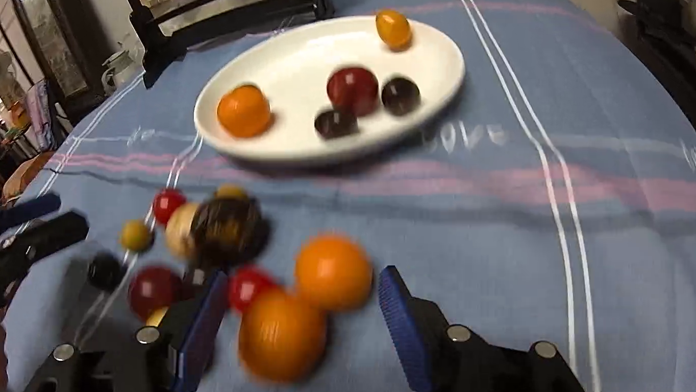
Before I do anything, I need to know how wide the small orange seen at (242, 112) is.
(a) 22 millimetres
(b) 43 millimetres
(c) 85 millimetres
b
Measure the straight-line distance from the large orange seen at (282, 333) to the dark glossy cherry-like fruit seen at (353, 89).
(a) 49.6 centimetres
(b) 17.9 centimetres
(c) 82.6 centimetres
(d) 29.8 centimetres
b
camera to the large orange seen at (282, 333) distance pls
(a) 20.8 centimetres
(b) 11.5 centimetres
b
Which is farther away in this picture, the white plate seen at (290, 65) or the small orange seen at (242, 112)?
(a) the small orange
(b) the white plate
b
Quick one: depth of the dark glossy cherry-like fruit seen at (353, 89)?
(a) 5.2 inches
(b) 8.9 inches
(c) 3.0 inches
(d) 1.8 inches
b
